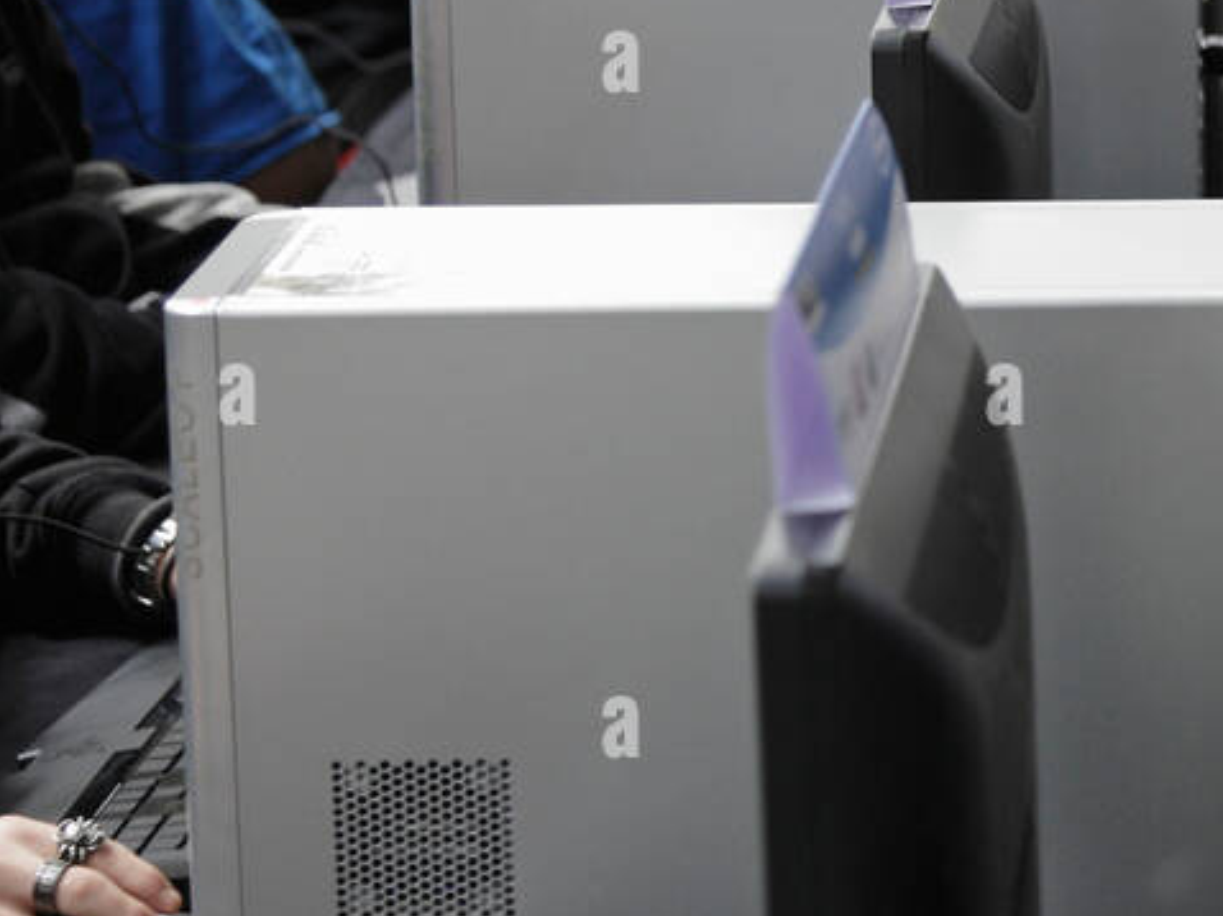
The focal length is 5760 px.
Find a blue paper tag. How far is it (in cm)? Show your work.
Location: (840, 326)
Endpoints: (807, 513), (871, 103)
Span in pixels = √((871 − 807)² + (513 − 103)²) = 415 px
Real span ≈ 15.9 cm
Distance from the camera = focal length × real span / span in pixels = 5760 × 15.9 / 415 = 220.7 cm
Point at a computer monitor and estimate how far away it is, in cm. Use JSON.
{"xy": [907, 797], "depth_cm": 217.9}
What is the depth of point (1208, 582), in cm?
254.0
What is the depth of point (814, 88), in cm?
307.5
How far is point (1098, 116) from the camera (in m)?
3.217
